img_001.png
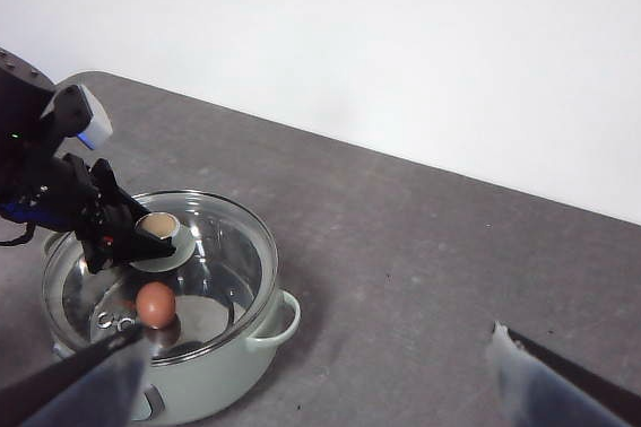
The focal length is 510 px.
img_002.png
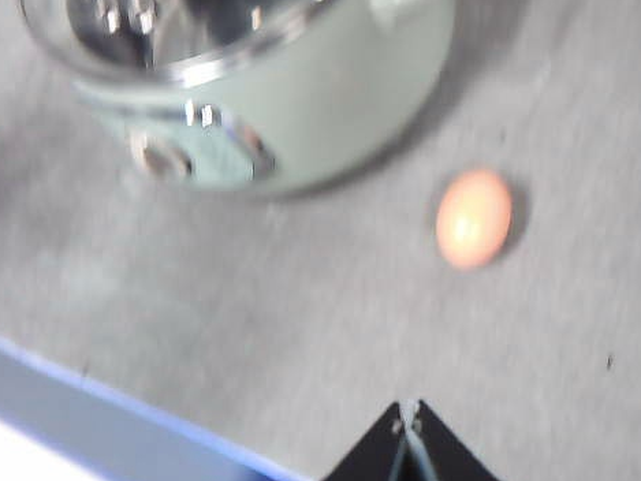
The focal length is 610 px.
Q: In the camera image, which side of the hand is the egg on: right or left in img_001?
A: Left.
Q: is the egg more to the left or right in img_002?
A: Right.
